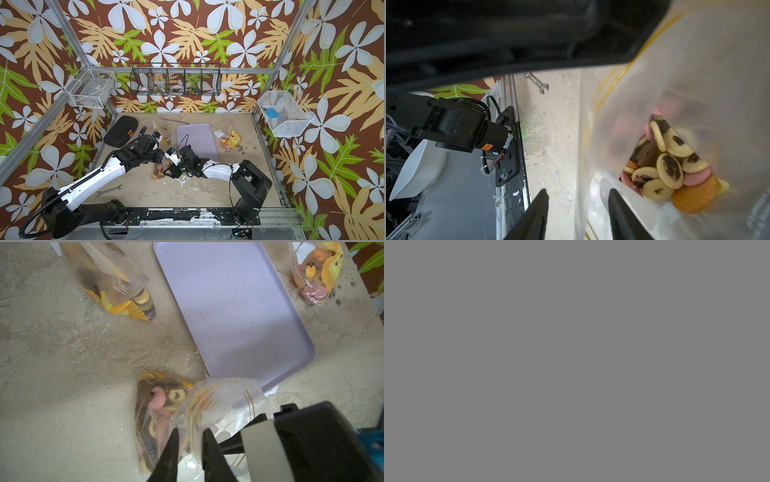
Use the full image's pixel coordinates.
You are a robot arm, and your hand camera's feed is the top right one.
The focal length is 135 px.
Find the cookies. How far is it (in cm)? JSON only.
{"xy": [671, 166], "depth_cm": 12.6}
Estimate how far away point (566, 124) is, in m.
0.265
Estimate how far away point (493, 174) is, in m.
0.332
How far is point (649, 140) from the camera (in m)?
0.143
